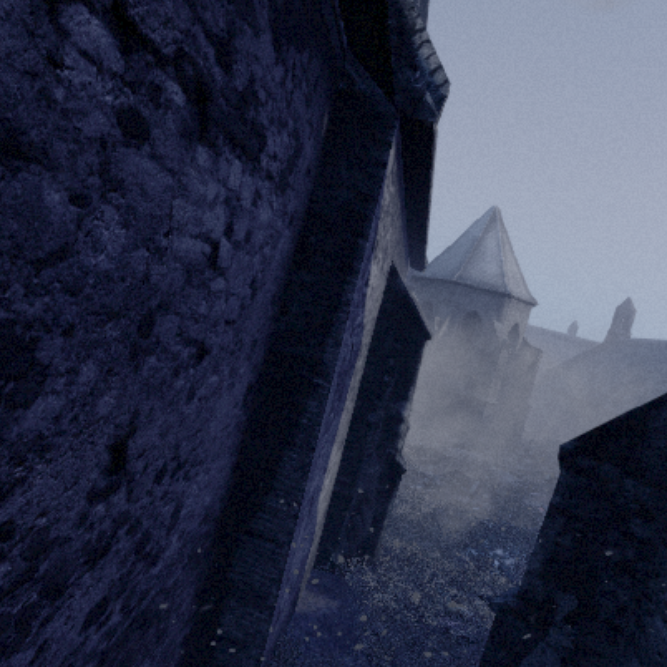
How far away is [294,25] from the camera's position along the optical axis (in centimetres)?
389

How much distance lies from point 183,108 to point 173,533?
3039 mm

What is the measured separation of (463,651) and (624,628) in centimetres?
363

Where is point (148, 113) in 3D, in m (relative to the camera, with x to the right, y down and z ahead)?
(-0.76, -0.92, 2.44)

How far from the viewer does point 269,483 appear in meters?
5.73

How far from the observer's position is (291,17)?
12.4ft

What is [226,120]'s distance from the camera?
3192mm

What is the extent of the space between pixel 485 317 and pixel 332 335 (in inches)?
846

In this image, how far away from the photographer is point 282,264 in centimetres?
527

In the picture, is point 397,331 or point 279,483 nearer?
point 279,483

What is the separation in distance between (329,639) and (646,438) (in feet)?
18.5

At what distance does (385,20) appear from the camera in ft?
13.3

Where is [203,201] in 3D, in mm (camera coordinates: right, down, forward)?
(-708, -725, 3149)

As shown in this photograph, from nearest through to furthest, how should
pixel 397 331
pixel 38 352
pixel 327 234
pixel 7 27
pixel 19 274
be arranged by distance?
1. pixel 7 27
2. pixel 19 274
3. pixel 38 352
4. pixel 327 234
5. pixel 397 331

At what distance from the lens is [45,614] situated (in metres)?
2.57

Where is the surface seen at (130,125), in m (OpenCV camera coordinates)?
(-0.80, -0.83, 2.33)

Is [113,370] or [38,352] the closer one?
[38,352]

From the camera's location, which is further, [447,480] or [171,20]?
[447,480]

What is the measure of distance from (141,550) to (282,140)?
3.10 m

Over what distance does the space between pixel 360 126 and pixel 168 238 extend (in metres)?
3.32

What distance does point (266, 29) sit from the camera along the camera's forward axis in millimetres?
3430

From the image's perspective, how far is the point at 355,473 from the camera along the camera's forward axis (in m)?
9.72

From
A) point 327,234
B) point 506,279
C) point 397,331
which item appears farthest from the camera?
point 506,279
